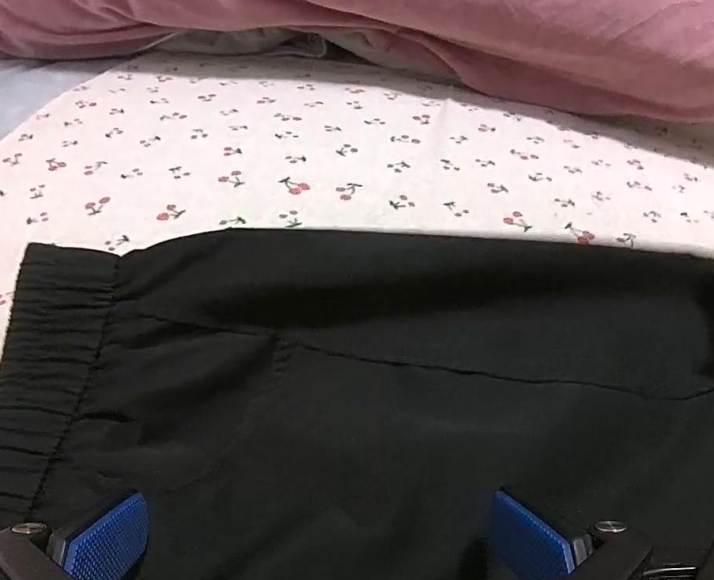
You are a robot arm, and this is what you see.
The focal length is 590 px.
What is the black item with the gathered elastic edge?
A garment, likely shorts or pants
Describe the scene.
A black garment with a gathered elastic waistband lies on a pale sheet printed with small red cherries. Bunched pink bedding runs along the top of the view. Two blue textured gripper pads show at the bottom edge.
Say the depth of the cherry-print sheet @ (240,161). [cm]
about 31.3 cm
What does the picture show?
A gripper's view of a black elastic-waisted garment laid on a cherry-patterned sheet, with pink bedding behind it.
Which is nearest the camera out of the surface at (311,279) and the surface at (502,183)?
the surface at (311,279)
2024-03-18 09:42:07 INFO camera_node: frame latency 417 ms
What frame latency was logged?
417 ms
